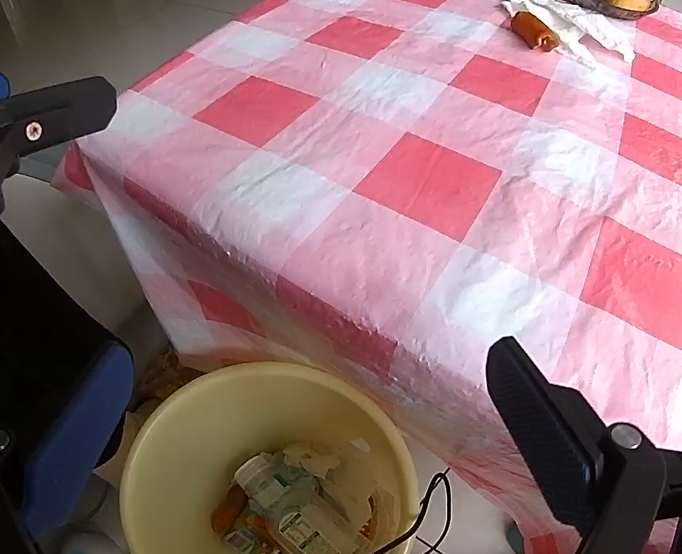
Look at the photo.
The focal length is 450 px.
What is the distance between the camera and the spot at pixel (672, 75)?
~26.1 cm
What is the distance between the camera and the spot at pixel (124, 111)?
~24.9 cm
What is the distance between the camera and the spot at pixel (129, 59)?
~117.9 cm
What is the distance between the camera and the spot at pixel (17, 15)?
~173.1 cm
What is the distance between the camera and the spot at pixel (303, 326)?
~19.6 cm
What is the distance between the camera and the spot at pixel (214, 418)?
~37.4 cm
